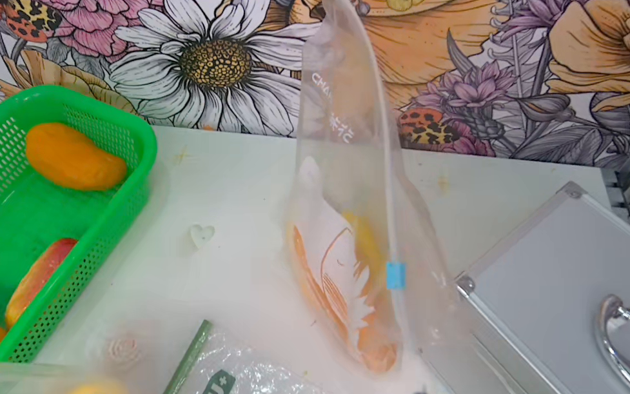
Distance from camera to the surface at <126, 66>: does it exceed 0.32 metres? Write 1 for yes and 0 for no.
1
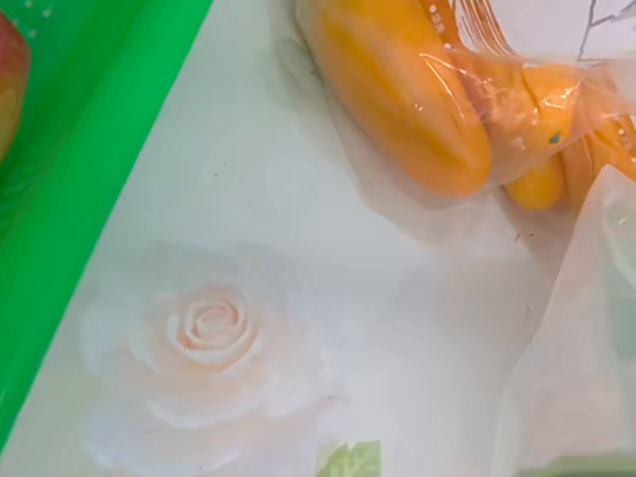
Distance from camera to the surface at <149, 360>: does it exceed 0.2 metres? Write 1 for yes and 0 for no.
1
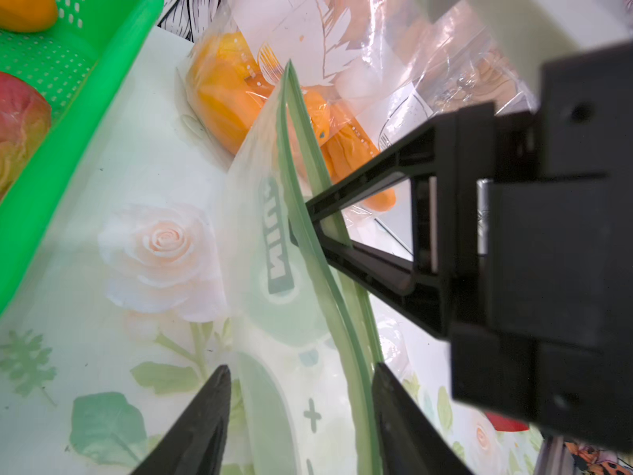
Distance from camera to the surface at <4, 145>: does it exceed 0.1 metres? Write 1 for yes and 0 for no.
1
